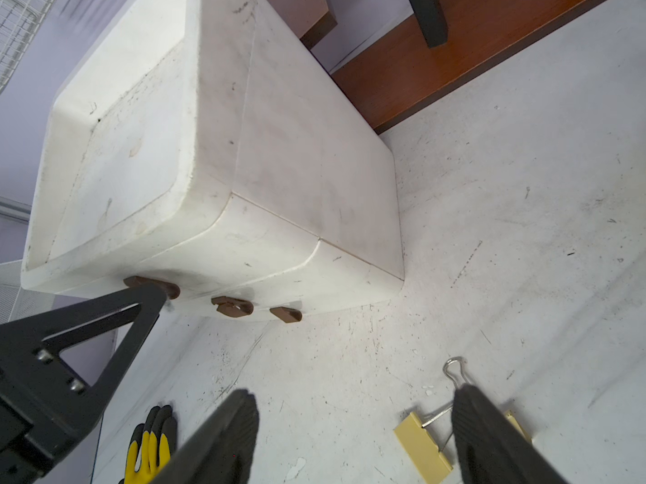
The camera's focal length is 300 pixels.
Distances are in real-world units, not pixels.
Q1. Distance from point x=590, y=110 to point x=135, y=187?
A1. Somewhere around 0.402 m.

Q2. Give an estimate of the distance between point x=44, y=156 and point x=271, y=220.
A2. It comes to 0.289 m.

Q3. Compared with point x=135, y=187, is point x=590, y=110 closer to the camera? (yes/no)
A3. no

Q4. How far into the scene is point x=267, y=376, counting from the camera?
A4. Roughly 0.426 m from the viewpoint.

Q5. I'd like the distance from the camera to point x=332, y=461.
A5. Estimated at 0.336 m.

Q6. I need to know: is point x=271, y=220 nearer the camera than point x=44, y=156 is? (yes/no)
A6. yes

Q7. What's the depth to point x=461, y=209?
A7. Depth: 0.321 m.

Q8. How far apart are point x=267, y=376 and point x=461, y=209 in real space, point to point?
A8. Roughly 0.321 m.

